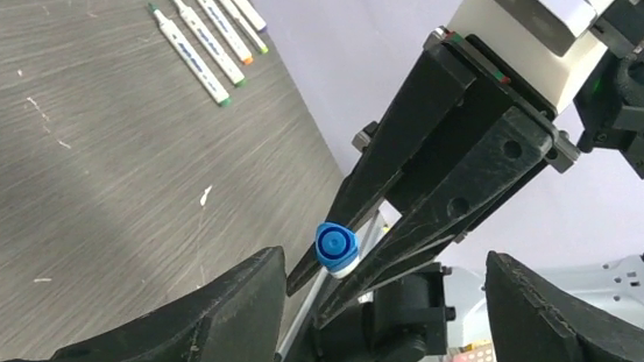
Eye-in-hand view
Input: hmm, the white pen @ (175,36)... left of my hand or right? Return JSON.
Output: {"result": "left"}
Input: Would the gripper still be short of the white pen @ (175,36) after advancing 40 cm in the direction it points? Return JSON.
Output: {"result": false}
